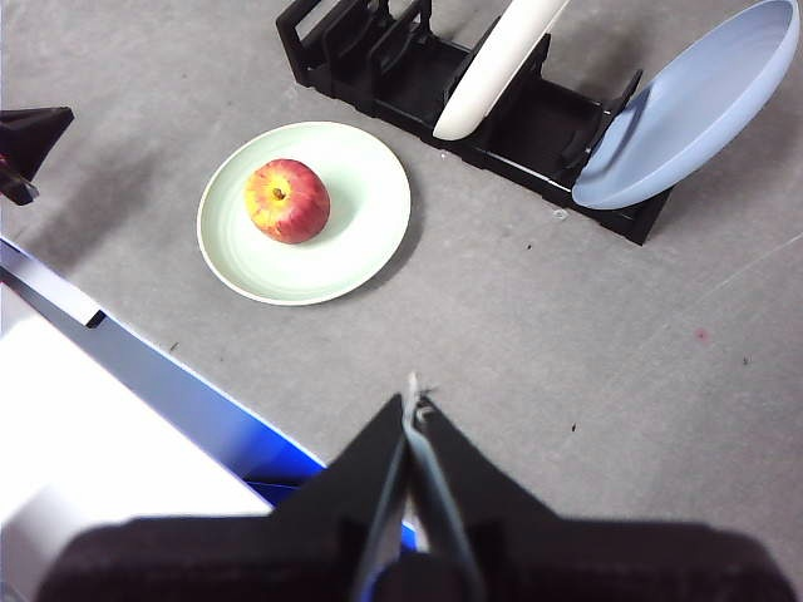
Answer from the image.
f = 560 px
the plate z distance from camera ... 0.541 meters
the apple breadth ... 0.075 meters
